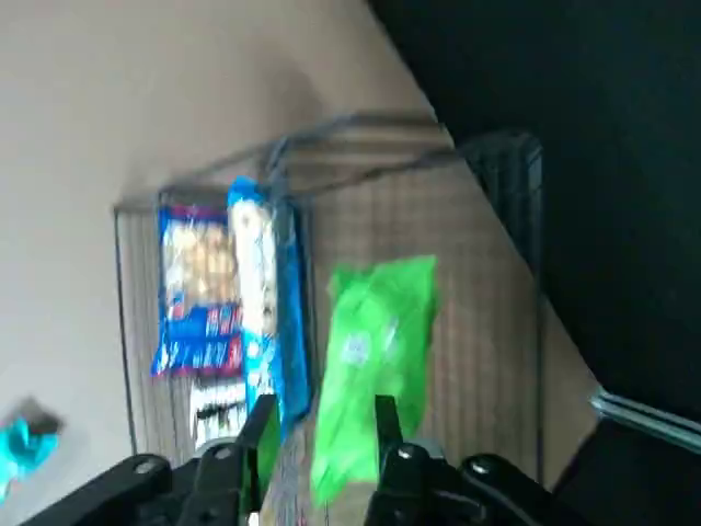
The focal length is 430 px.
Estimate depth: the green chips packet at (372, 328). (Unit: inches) about 8.2 in
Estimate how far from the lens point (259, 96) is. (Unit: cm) about 55.3 cm
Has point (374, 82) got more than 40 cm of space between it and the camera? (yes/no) yes
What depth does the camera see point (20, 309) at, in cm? about 45.5 cm
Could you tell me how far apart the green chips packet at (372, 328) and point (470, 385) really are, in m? about 0.587 m
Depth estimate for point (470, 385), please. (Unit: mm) about 733 mm
